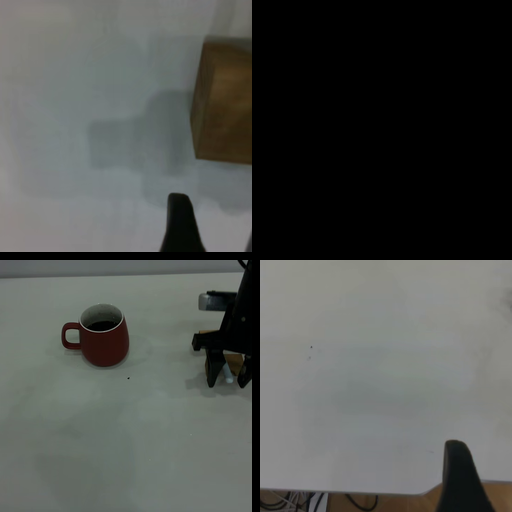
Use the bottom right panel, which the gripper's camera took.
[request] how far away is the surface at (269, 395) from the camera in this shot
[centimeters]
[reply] 52.9
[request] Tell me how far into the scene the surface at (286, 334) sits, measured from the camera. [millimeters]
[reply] 580
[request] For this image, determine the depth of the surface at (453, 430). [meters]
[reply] 0.498
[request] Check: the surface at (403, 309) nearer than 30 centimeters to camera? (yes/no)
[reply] no
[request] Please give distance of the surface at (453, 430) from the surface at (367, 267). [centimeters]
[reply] 36.7
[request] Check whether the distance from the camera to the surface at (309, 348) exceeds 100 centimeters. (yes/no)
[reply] no
